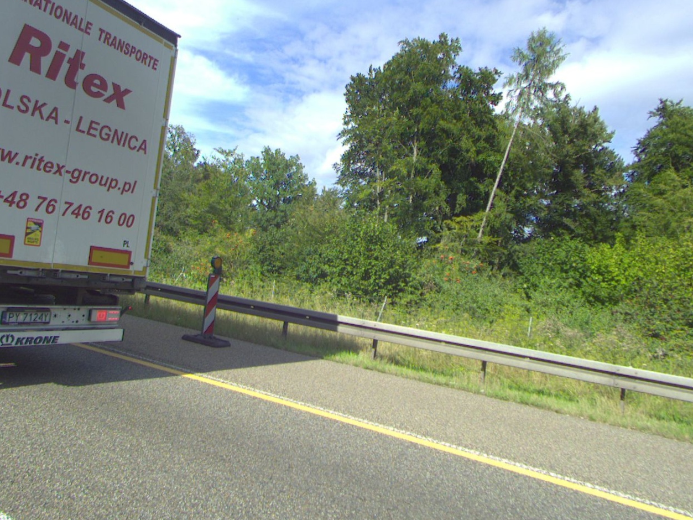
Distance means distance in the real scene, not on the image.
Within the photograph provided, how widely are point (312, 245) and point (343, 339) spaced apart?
8.75m

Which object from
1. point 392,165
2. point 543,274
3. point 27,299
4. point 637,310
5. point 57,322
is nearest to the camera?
point 57,322

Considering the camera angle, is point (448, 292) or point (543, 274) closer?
point (448, 292)

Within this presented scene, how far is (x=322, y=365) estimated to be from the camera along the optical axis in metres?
8.76

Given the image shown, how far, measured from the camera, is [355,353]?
34.9 feet

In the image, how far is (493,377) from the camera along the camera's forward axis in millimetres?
10444

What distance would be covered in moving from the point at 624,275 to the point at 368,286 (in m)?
8.25

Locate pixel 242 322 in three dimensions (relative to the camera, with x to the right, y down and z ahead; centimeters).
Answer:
(-227, 131, 1169)

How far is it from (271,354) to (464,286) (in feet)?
40.0

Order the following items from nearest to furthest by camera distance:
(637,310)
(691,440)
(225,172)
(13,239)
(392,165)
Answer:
(13,239), (691,440), (637,310), (392,165), (225,172)

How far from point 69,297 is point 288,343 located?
515 centimetres

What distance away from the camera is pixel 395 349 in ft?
36.7

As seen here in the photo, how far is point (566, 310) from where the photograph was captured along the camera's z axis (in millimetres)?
16358

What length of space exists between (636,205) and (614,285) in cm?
4203

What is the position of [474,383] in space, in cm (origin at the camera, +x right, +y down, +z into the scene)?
(207, 194, 910)

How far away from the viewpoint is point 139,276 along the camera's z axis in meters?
5.95

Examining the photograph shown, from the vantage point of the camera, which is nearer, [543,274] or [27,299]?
[27,299]

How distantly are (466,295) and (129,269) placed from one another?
14.3m

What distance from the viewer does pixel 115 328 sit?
598cm

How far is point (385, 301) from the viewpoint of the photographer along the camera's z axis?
15.7 m

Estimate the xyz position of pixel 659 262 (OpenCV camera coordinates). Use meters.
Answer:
(10.12, 0.09, 18.62)

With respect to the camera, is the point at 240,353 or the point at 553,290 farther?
the point at 553,290

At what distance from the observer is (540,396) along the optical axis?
8.79 metres
